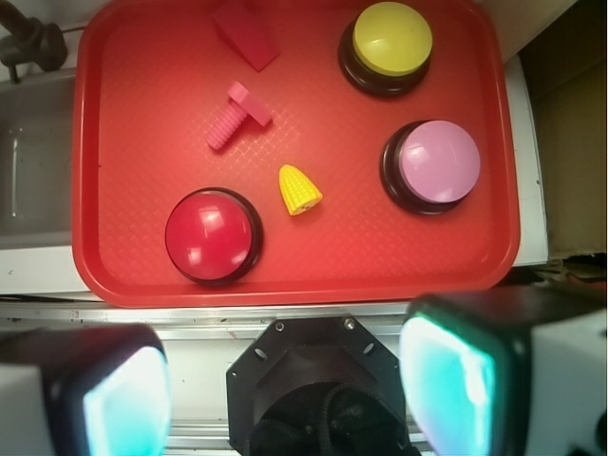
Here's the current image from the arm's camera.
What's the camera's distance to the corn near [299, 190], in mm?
262 mm
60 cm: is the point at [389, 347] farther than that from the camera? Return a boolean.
false
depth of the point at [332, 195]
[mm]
288 mm
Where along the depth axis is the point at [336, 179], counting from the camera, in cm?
28.8 cm
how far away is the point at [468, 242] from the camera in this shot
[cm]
28.8 cm
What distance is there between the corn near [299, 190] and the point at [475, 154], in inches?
5.9 in
